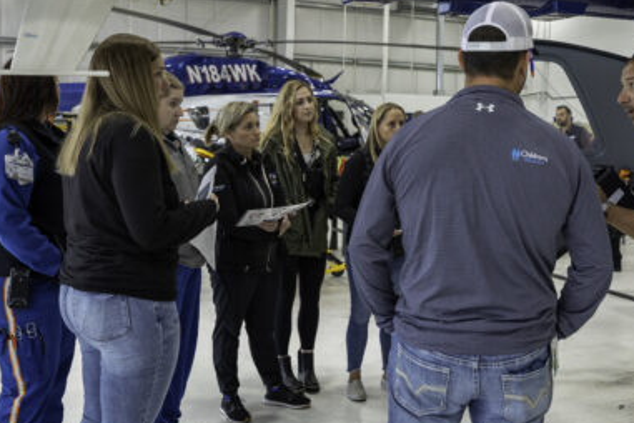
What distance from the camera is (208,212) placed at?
2242 millimetres

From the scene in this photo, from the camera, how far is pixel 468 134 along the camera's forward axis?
1.66 m

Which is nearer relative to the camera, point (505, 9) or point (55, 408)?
point (505, 9)

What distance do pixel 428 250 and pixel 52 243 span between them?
1307 mm

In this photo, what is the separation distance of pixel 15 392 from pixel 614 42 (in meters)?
18.8

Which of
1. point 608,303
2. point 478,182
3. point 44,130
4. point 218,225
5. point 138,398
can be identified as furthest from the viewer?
point 608,303

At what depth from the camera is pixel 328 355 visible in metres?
4.89

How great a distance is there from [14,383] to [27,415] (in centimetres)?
11

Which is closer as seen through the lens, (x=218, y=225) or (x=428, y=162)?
(x=428, y=162)

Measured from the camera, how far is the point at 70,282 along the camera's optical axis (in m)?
2.08

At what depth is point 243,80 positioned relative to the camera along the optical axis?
10514mm

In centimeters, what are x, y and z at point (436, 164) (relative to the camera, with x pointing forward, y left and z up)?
(168, -27, 10)

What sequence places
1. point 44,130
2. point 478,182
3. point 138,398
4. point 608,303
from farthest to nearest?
point 608,303 > point 44,130 > point 138,398 > point 478,182

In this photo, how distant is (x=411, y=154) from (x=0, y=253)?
1424 millimetres

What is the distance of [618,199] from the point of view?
8.06ft

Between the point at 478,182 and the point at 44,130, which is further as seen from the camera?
the point at 44,130

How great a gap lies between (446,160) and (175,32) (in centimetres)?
2095

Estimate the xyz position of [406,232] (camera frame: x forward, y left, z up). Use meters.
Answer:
(1.78, -0.21, -0.05)

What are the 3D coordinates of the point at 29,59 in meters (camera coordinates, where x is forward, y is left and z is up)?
(2.10, 0.78, 0.41)

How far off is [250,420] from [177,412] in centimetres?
46

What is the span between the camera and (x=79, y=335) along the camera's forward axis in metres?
2.11

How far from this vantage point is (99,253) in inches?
79.7

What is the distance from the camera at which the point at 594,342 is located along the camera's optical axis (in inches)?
204
